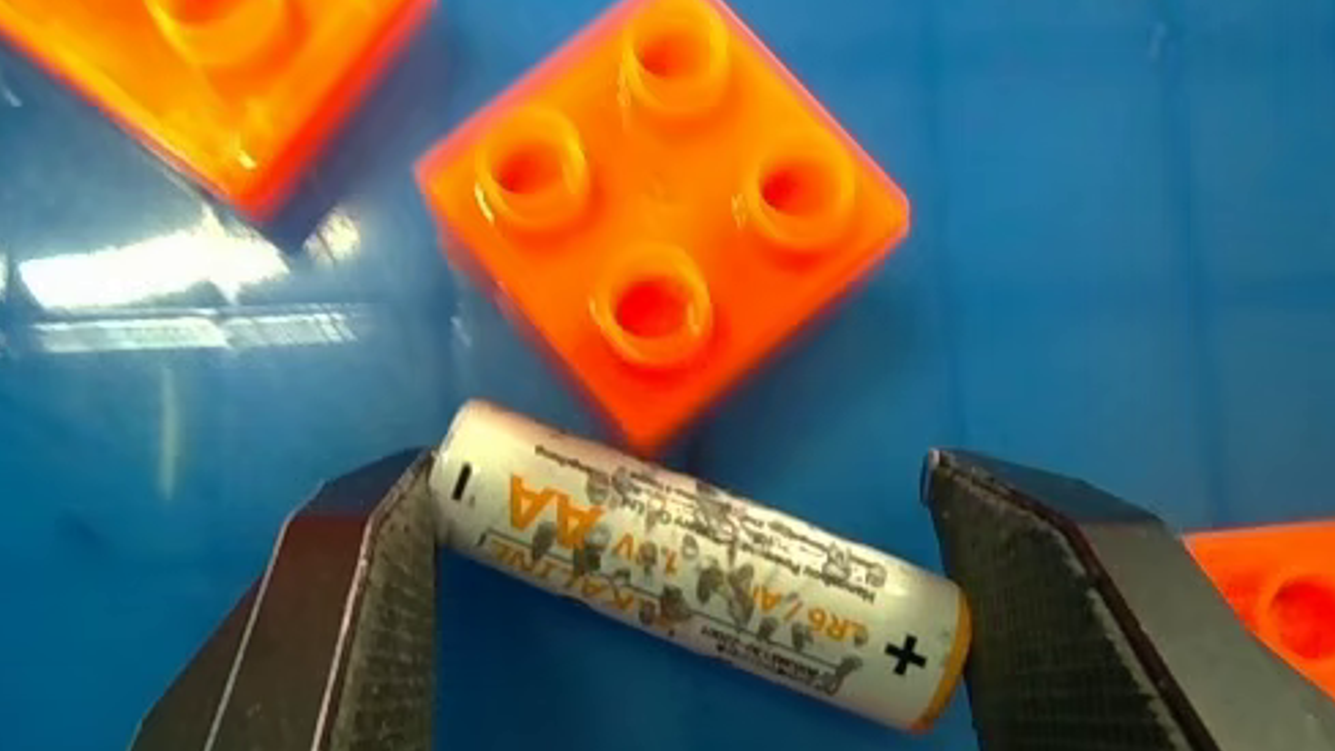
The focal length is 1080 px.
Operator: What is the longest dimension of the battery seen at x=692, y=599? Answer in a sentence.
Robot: I'd put the battery seen at x=692, y=599 at 5.0 cm.
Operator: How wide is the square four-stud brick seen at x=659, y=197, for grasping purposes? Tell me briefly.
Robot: 3.3 cm wide.
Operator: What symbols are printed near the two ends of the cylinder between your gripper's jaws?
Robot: There is a black minus sign near one end and a black plus sign near the other.
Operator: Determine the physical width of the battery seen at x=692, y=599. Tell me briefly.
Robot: Best guess: 1.4 cm.
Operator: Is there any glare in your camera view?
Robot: Yes, there are bright white reflections on the shiny blue surface at the left.
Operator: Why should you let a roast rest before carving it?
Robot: Resting helps the meat hold on to its juices, so it stays moist when you slice it.
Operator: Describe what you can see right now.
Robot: My gripper's two dark jaws are on either side of a worn AA battery lying at an angle, with bright orange toy bricks around it on a shiny blue surface.
